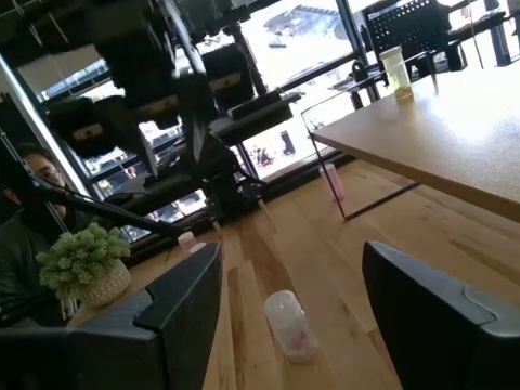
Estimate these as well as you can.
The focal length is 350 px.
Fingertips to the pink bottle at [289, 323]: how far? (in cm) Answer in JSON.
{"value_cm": 22.5}
